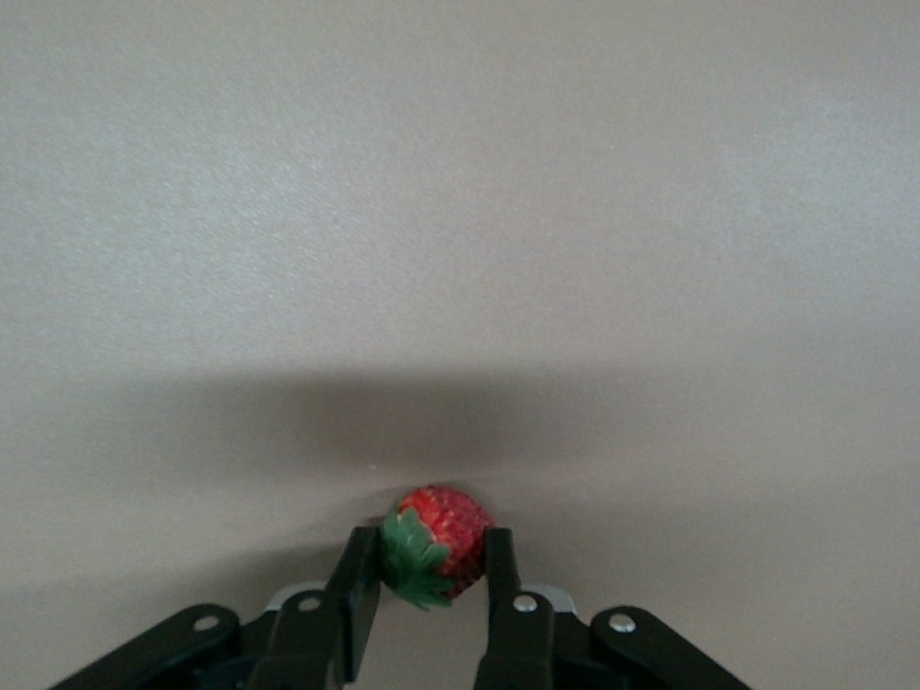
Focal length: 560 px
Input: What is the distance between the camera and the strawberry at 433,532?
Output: The strawberry at 433,532 sits about 148 mm away.
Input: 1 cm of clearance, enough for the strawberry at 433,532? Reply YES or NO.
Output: NO
